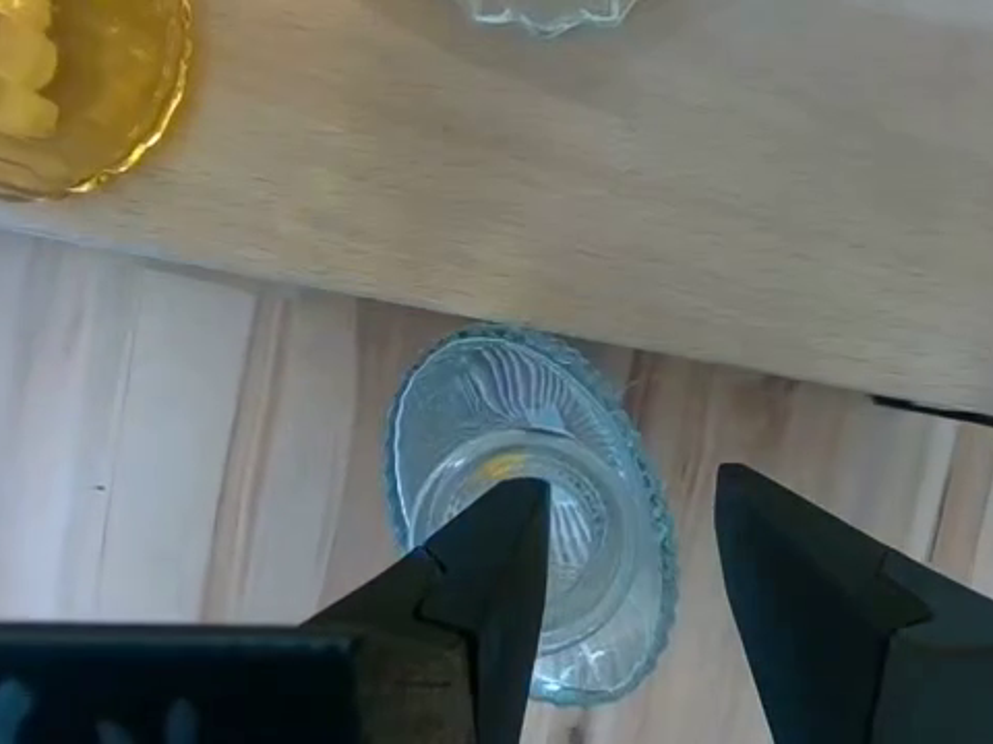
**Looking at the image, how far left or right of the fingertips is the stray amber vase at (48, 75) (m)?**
left by 0.110

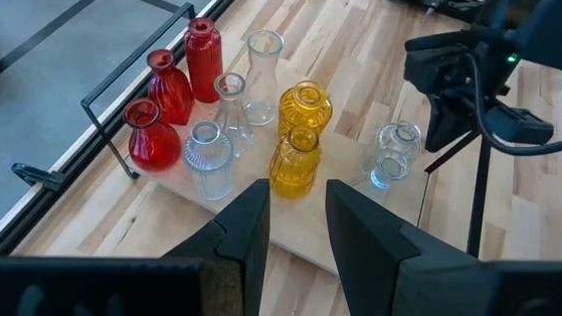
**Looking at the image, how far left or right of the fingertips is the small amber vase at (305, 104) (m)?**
right by 0.030

